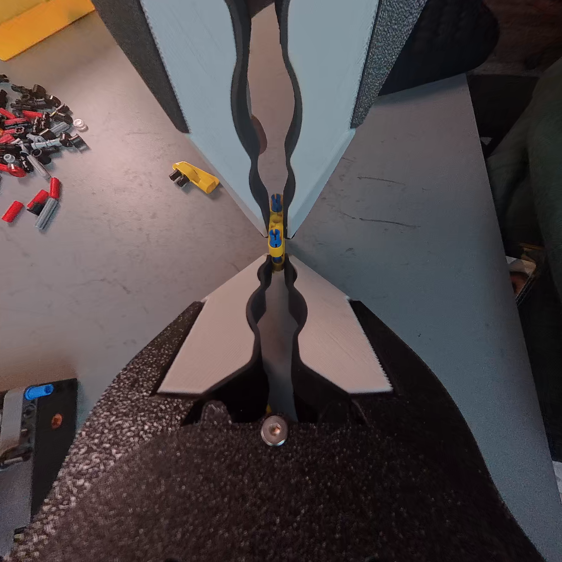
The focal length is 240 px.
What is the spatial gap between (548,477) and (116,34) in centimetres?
27.8

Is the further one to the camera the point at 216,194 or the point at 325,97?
the point at 216,194

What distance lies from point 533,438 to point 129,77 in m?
0.40

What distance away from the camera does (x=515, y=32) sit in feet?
4.24

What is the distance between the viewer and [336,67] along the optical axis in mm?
72

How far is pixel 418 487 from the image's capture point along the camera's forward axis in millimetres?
44

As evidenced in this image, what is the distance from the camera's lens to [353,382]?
0.07 m

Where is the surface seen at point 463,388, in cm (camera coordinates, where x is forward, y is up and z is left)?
(14.6, -6.7, -11.3)

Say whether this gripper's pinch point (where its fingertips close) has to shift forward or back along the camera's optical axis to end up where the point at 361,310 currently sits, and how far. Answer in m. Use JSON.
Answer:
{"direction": "back", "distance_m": 0.061}

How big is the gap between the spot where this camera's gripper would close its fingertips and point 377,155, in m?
0.13

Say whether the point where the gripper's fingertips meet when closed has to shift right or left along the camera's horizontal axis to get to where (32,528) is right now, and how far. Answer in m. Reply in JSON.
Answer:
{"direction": "left", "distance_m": 0.046}

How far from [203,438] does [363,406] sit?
3.9 cm

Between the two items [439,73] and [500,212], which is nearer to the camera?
[500,212]

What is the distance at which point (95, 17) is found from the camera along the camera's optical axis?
0.737ft

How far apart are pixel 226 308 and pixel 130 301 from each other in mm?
99

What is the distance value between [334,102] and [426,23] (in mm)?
233

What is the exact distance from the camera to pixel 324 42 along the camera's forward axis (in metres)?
0.07

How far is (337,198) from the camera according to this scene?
0.594ft

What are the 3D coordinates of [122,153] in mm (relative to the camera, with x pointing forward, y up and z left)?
(185, 100, 124)

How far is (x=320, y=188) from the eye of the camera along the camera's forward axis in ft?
0.36

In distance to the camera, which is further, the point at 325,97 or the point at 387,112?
the point at 387,112

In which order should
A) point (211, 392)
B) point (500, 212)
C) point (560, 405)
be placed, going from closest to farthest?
point (211, 392) < point (560, 405) < point (500, 212)

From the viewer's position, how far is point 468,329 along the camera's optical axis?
0.513ft

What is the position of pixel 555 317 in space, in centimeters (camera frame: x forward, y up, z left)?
(14.4, -2.2, -16.8)

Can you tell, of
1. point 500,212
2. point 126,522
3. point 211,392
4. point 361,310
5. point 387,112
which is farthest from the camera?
point 387,112

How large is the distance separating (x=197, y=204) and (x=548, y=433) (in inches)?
10.73

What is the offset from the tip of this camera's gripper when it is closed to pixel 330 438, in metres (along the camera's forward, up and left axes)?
(-0.102, -0.048, -0.011)
